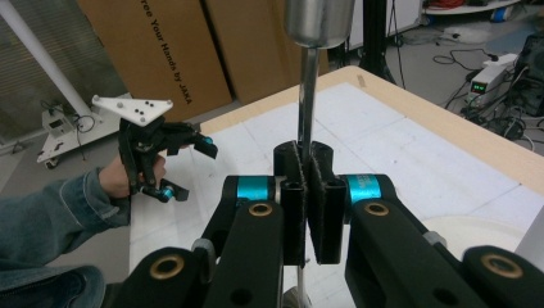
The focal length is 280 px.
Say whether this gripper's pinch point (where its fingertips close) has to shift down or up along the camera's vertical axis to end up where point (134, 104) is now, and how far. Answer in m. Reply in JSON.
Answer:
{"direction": "up", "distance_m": 0.070}

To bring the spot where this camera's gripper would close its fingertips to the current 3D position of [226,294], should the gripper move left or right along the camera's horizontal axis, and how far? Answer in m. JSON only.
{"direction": "left", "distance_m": 0.016}

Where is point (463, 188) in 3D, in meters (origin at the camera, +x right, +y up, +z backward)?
(0.251, -0.046, -0.363)

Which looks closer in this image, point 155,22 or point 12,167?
point 155,22

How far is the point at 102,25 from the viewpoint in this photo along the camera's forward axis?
1.566 meters

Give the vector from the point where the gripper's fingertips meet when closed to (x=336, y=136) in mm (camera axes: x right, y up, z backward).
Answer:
(107, 36, -388)

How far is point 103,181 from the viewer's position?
419mm

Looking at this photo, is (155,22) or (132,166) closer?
(132,166)

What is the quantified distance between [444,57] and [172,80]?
1.958 meters

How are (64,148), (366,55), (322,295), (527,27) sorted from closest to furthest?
(322,295)
(366,55)
(64,148)
(527,27)

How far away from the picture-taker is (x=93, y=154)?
196.7 centimetres

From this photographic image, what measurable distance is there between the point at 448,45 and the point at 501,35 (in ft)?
1.198

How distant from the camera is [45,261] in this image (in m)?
0.421

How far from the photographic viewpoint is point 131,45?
1.674 meters

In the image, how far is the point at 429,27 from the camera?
2.490 meters

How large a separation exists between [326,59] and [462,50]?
991mm

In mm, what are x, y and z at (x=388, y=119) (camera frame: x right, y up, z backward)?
(211, 61, -507)

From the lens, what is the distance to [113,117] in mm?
2184

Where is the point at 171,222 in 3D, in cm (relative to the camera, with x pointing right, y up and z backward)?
(-15.5, -10.7, -42.7)

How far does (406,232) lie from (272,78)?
2.055 metres

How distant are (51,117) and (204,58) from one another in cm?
130.4

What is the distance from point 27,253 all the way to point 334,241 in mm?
512

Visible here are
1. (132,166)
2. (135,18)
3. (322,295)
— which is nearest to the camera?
(322,295)

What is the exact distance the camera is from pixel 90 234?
0.446m

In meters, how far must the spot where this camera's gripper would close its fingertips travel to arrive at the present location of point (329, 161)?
0.021

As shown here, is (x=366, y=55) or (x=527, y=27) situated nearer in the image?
(x=366, y=55)

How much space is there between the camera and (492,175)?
1.209 feet
